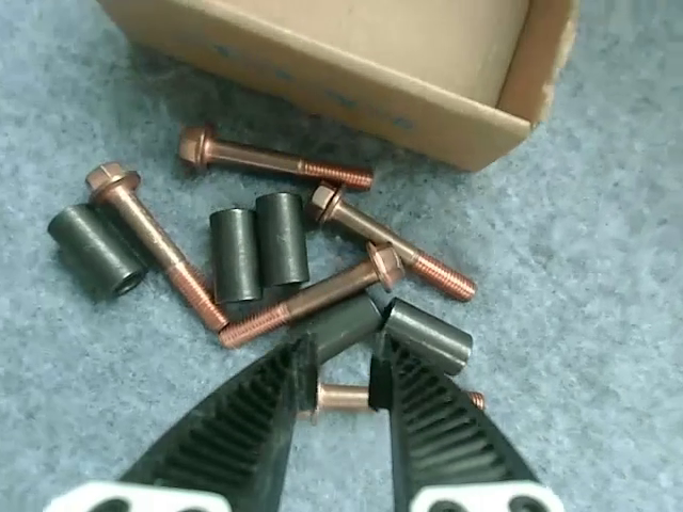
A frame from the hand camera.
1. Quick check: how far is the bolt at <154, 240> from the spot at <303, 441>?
That's roughly 9.6 centimetres.
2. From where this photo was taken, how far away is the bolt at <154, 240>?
18.3 centimetres, roughly.
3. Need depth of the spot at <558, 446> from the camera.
The camera is 19.3 centimetres from the spot at <558, 446>.
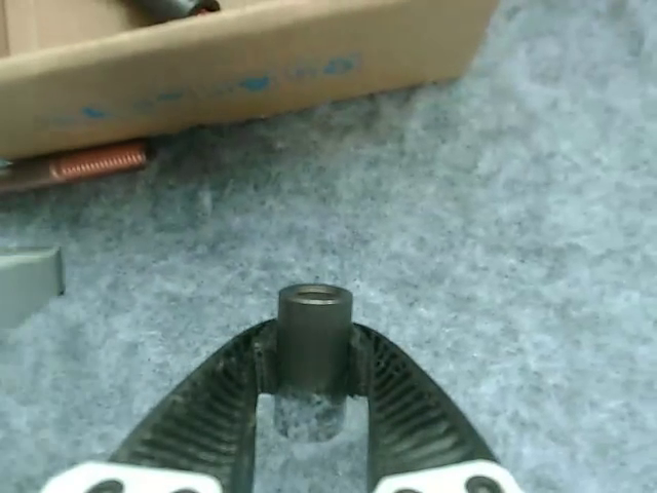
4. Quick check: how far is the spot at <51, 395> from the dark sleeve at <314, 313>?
That's roughly 10.4 centimetres.
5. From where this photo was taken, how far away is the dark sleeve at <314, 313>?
10.7 centimetres, roughly.
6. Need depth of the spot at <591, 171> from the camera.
The camera is 13.5 centimetres from the spot at <591, 171>.
